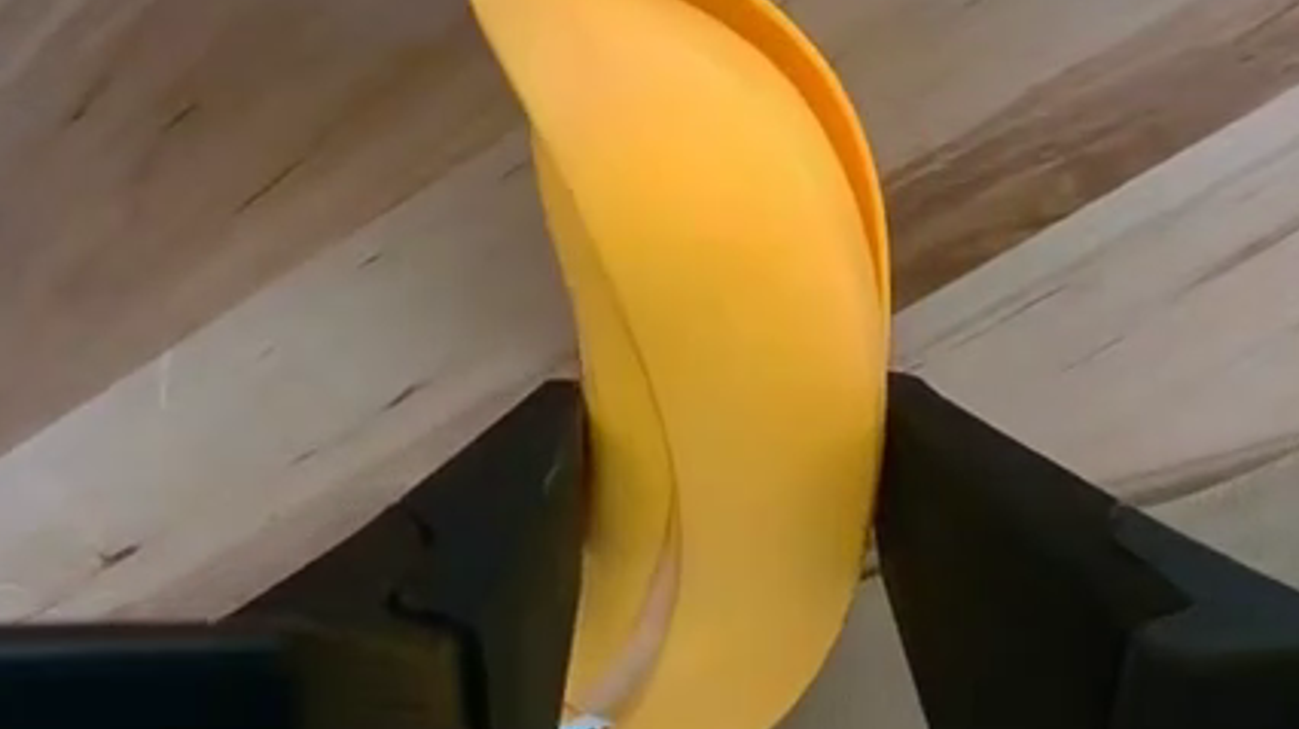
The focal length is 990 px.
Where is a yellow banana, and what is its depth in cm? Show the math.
Location: (708, 251)
Opposite edges: (580, 353), (889, 319)
Size in pixels = sqrt((889 - 580)^2 + (353 - 319)^2) = 311 px
Real size ≈ 3.1 cm
Depth = focal length * real size / size in pixels = 990 * 3.1 / 311 = 9.9 cm
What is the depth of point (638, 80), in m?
0.089
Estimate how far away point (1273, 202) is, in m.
0.121
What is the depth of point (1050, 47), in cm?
11.2
